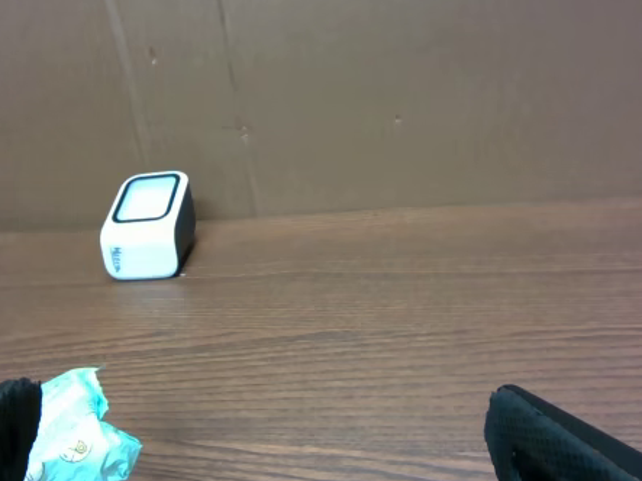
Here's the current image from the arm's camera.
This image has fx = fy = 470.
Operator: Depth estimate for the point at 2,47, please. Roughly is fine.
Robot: 57 centimeters
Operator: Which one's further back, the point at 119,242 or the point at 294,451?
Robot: the point at 119,242
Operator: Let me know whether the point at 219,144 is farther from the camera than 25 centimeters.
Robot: yes
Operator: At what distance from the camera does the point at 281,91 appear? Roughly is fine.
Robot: 57 centimeters
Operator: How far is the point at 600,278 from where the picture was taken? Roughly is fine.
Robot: 45 centimeters
